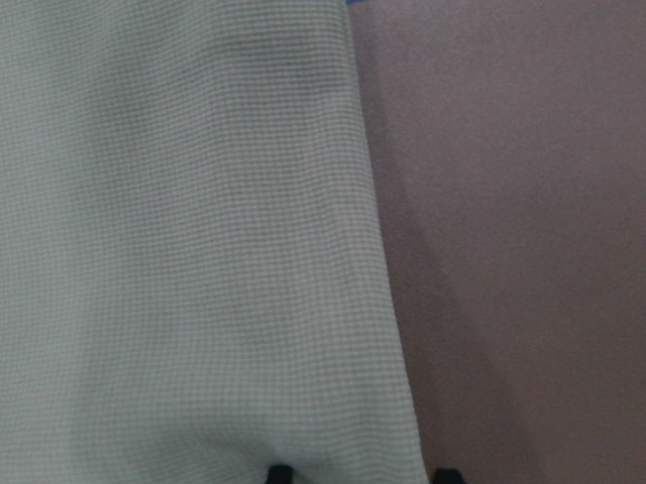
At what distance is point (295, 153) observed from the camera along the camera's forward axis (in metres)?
0.151

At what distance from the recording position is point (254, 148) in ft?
0.497

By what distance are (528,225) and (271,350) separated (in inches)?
3.58

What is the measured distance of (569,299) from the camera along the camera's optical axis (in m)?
0.148

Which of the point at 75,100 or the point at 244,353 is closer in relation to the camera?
the point at 244,353

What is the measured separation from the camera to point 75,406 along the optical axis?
0.146m

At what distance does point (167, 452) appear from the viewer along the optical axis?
0.459 ft

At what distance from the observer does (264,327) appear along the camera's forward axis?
0.465 feet

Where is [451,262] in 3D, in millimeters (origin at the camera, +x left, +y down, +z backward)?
(-42, 7, -154)

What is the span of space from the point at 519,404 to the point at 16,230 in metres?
0.183

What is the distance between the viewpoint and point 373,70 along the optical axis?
0.525 ft

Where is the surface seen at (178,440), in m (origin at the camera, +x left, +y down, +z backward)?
(0.044, 0.060, -0.139)

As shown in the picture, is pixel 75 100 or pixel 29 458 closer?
pixel 29 458

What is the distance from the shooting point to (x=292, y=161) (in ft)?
0.493

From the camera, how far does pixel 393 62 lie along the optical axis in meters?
0.159

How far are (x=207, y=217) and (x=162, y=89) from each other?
0.164ft

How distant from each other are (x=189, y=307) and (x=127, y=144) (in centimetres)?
6.2

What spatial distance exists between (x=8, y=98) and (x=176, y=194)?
0.079 metres

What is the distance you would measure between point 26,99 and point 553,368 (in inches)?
8.14

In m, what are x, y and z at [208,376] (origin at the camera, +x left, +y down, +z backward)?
(0.035, 0.041, -0.140)
